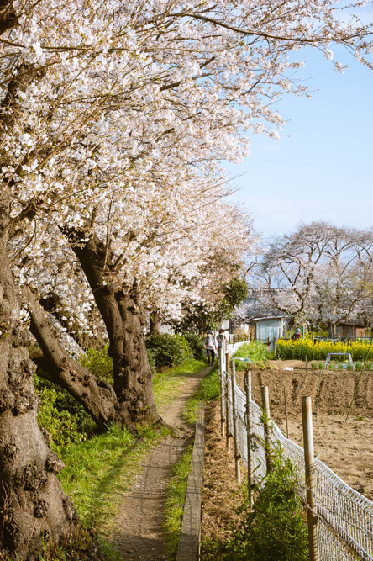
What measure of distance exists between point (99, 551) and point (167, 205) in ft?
24.4

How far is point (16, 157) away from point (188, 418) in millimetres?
8158

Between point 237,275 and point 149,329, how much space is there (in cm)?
650

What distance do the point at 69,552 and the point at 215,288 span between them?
25710 millimetres

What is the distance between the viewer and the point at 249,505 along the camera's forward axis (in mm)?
5051

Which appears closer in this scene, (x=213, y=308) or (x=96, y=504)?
(x=96, y=504)

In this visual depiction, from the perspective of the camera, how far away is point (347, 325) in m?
60.6

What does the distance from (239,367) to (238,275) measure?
38.8ft

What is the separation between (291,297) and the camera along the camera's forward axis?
54705mm

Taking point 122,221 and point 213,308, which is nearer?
point 122,221

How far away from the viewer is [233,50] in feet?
27.5

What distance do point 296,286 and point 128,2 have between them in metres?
47.9

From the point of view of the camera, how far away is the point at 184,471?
815cm

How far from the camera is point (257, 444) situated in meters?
5.80

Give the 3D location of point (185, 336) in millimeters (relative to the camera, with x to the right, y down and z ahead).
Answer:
(-67, 2858, 30947)

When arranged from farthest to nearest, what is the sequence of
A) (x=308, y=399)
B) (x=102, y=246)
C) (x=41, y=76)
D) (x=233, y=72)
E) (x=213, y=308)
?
1. (x=213, y=308)
2. (x=102, y=246)
3. (x=233, y=72)
4. (x=41, y=76)
5. (x=308, y=399)

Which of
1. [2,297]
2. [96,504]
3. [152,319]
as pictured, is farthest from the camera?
[152,319]

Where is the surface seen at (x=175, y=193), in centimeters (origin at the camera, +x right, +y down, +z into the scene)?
(-21, -161, 1137)

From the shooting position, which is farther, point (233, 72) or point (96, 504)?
point (233, 72)

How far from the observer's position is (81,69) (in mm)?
5609

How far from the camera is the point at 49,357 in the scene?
344 inches

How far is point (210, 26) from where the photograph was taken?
8.37 m

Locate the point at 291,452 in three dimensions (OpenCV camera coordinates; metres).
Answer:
(0.81, 1.32, 4.66)
